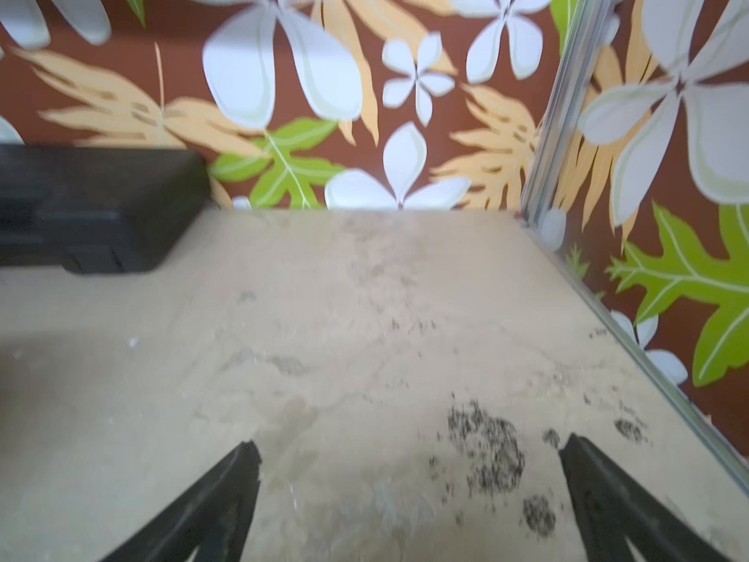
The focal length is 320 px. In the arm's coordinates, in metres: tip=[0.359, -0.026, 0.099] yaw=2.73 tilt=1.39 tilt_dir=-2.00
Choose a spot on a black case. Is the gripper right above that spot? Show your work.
Black case: at (80, 210)
Spot straight below the gripper: below the picture
Gap right in the picture ≈ -0.278 m
Gap up in the picture ≈ 0.197 m
Picture right, in the arm's axes = (cos(yaw), sin(yaw)) = (cos(2.73), sin(2.73)) = (-0.916, 0.400)
Picture up, in the arm's axes = (-sin(yaw), cos(yaw)) = (-0.400, -0.916)
Move = gap right · picture right + gap up · picture up = -0.278 · (-0.916, 0.400) + 0.197 · (-0.400, -0.916) = (0.176, -0.292) m
Target = tip + move = (0.359, -0.026) + (0.176, -0.292) = (0.535, -0.318) m
Distance to move = √(0.176² + (-0.292)²) = 0.341 m
Lined up (within 0.02 m)? 0.341 ≥ 0.02, so no
